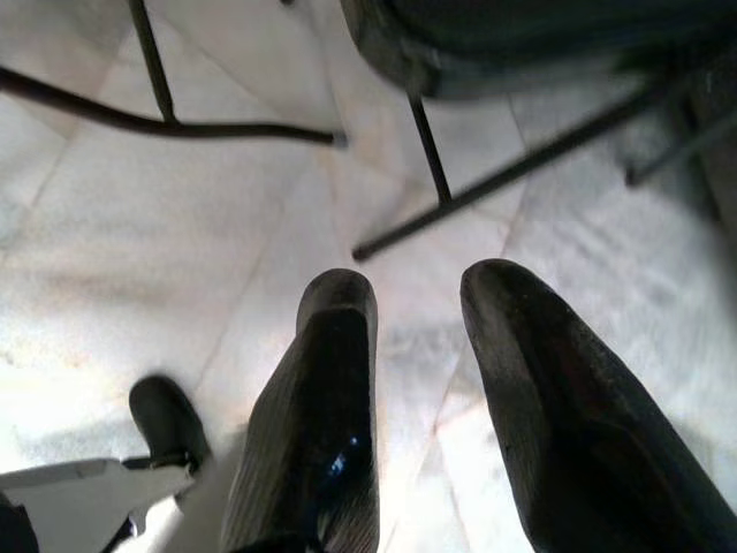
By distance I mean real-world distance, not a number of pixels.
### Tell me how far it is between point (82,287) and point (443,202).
~19.6 in

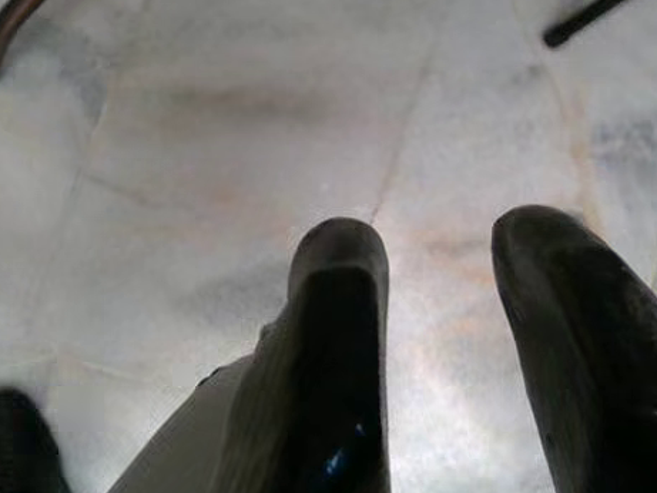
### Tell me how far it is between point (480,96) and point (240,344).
~15.3 in

